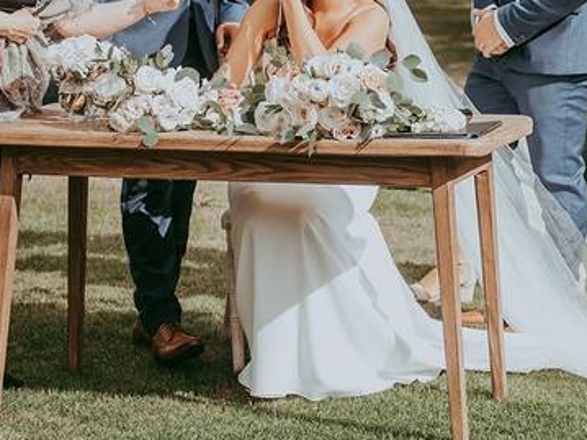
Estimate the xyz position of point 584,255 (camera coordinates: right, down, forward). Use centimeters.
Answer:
(114, 15, 576)

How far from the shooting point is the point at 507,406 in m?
5.01

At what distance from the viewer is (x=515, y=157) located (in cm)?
550

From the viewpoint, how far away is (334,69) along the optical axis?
4.39m

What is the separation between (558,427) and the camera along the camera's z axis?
477 centimetres

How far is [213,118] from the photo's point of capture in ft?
15.0

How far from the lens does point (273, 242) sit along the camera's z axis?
201 inches

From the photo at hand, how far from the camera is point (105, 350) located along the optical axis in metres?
5.80

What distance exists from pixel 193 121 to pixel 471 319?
1.84 m

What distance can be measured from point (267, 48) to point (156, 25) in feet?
2.99

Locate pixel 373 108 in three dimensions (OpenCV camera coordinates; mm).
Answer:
(235, -327, 4351)

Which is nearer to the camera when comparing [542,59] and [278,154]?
[278,154]

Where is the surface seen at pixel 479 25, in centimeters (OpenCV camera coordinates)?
(72, -75, 566)

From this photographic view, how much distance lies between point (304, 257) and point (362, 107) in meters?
0.90

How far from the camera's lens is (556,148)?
5.73 metres

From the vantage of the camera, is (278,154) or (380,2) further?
(380,2)

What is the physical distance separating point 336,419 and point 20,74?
155 centimetres

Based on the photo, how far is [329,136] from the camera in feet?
14.5

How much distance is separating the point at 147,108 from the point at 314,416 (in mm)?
1161

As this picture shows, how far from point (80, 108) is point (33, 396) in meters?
1.02
